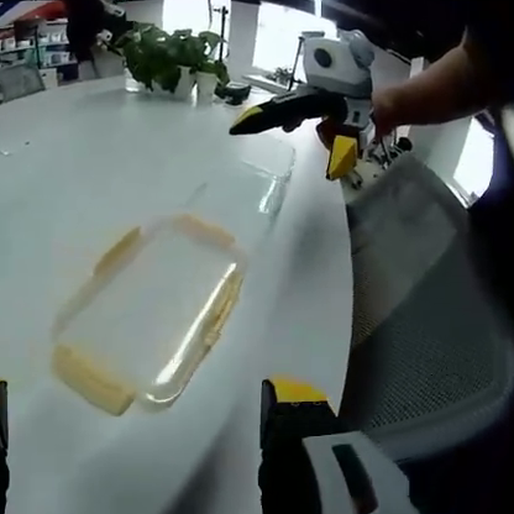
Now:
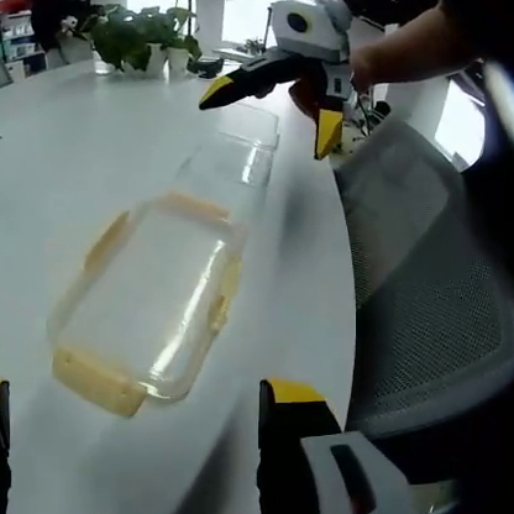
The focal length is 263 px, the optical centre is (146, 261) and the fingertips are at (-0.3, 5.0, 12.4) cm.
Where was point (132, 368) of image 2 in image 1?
[129, 373]
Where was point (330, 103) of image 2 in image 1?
[346, 130]
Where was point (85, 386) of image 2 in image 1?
[83, 385]
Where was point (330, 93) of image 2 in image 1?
[348, 122]
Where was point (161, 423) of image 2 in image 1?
[153, 427]
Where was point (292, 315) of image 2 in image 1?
[286, 340]
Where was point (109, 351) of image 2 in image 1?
[109, 355]
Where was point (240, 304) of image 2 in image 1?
[235, 324]
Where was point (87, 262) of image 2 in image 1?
[96, 270]
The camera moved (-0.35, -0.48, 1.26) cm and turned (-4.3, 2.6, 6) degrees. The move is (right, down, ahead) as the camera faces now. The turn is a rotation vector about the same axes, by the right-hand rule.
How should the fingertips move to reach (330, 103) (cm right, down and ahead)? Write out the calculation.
In image 1: (346, 130)
Lens distortion: too large to triangulate
Depth by eye ≈ 15.4 cm
Right of the camera ≈ 16.0 cm
Down from the camera ≈ -13.7 cm
From the fingertips = (right, down, depth) − fingertips = (16.0, -13.7, 15.4) − (-0.3, 5.0, 12.4) = (16.3, -18.7, 3.0) cm
Would closing now pinch that exact spot? no
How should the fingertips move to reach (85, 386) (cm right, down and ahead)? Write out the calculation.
In image 1: (83, 385)
Lens distortion: large, but it mostly cancels out here
With the camera's turn undone = (83, 385) rotated by (4.3, -2.6, -6) degrees = (85, 369)
Parallax in y = 369 − 386 = -17 px
Pixels from centre = 369 − 261 = 108 px
Depth = (focal length × move down − pixels from centre × move ahead) / parallax = (263 × (-0.48) − 108 × 1.26) / (-17) = (-126.24 − 136.08) / (-17) = -262.32 / (-17) = 15.4 cm
Right of the camera ≈ -3.9 cm
Down from the camera ≈ 8.1 cm
From the fingertips = (right, down, depth) − fingertips = (-3.9, 8.1, 15.4) − (-0.3, 5.0, 12.4) = (-3.6, 3.1, 3.0) cm
Would closing now pinch that exact spot? no
